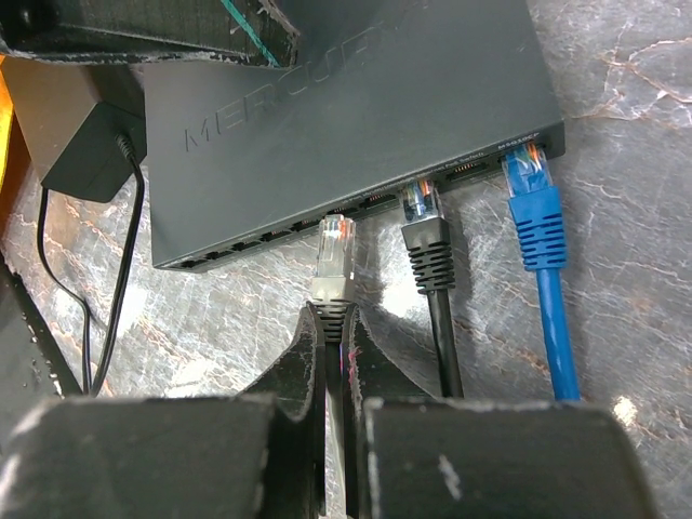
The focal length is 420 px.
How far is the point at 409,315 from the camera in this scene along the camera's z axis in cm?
14.6

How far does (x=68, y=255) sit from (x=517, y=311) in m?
0.252

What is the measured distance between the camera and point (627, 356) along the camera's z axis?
0.375ft

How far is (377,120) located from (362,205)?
28mm

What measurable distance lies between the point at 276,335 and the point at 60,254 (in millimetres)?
174

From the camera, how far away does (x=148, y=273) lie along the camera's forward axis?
0.215 m

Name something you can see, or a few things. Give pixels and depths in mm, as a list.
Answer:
- plug (336, 251): 141 mm
- switch port (336, 209): 142 mm
- single switch (356, 109): 138 mm

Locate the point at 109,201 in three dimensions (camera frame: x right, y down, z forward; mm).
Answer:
(-133, -34, 239)

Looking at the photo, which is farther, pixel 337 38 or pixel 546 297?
pixel 337 38

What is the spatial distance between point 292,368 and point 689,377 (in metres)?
0.101

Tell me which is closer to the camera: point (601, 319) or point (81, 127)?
point (601, 319)

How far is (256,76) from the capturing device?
161mm

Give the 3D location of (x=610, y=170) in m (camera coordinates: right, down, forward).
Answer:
(0.078, -0.026, 0.122)

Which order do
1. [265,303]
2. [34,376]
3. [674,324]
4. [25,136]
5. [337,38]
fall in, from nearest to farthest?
[674,324] < [337,38] < [265,303] < [25,136] < [34,376]

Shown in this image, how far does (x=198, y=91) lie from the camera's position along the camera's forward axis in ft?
0.577

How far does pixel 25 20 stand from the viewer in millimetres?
113

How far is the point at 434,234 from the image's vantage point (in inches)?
5.05

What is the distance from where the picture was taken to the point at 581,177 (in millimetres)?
126
